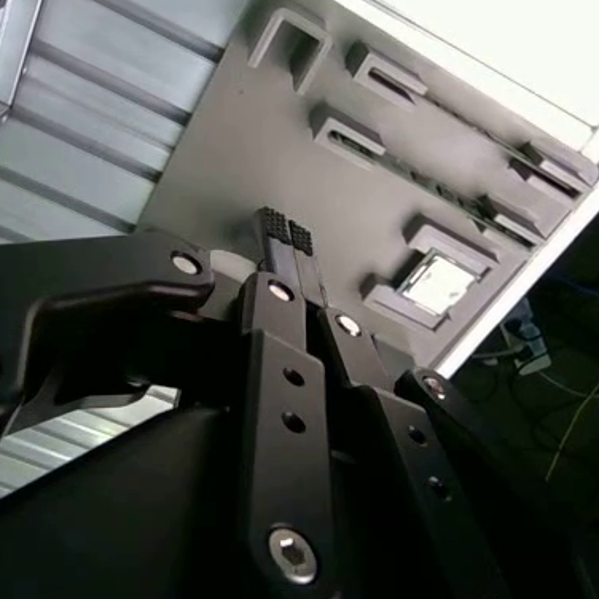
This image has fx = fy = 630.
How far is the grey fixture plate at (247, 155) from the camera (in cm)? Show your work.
Physical size ≈ 21.8 cm
Edge pixels: (203, 93), (526, 257)
Apparent size = √((526 − 203)² + (257 − 93)²) = 362 px
Depth = focal length × physical size ÷ apparent size = 630 × 21.8 ÷ 362 = 37.9 cm
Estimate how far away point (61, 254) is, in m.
0.097
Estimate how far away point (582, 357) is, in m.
1.458
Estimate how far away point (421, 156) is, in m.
0.355
